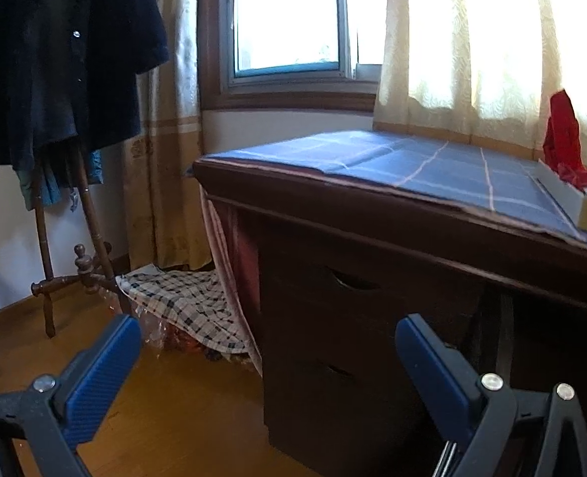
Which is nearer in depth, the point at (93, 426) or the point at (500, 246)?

That would be the point at (93, 426).

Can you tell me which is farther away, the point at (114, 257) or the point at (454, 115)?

That's the point at (114, 257).

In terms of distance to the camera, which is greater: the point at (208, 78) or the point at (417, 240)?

The point at (208, 78), I'd say.

